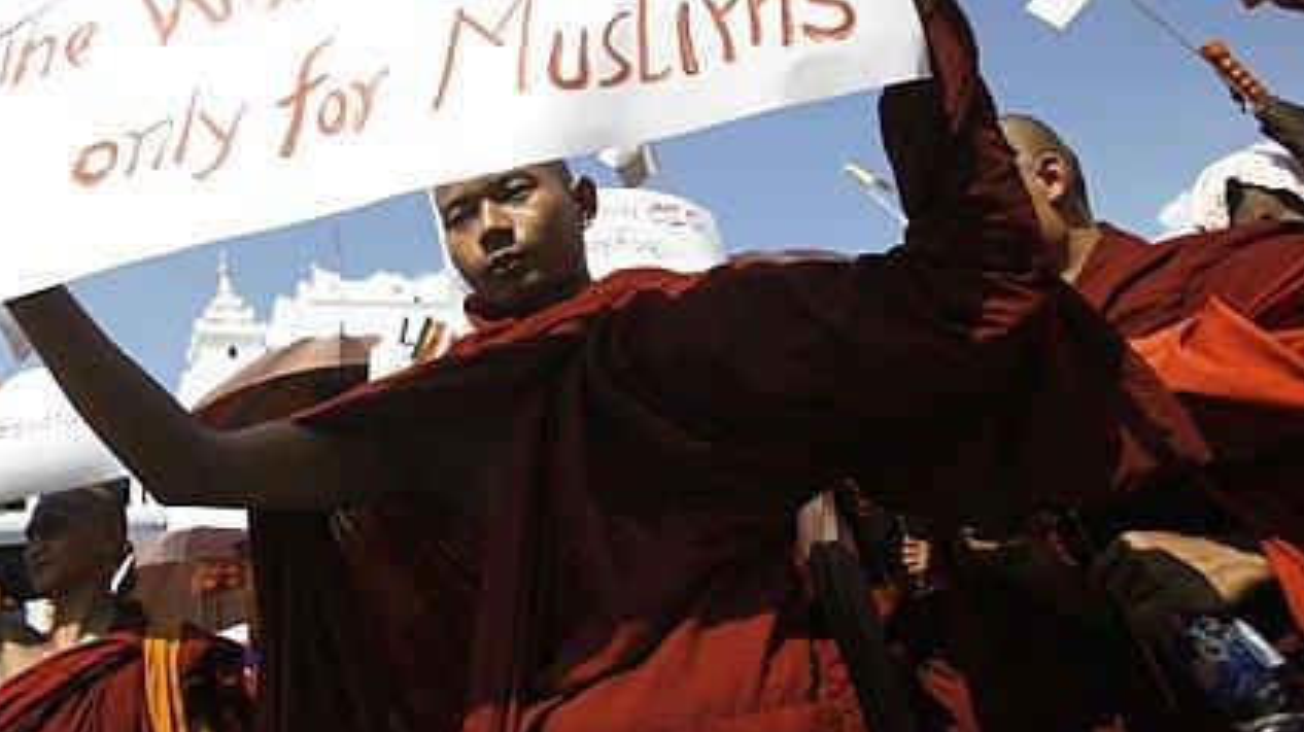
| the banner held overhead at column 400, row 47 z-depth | 1.19 metres |
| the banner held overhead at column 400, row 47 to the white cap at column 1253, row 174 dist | 1.77 metres |
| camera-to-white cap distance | 2.27 metres |
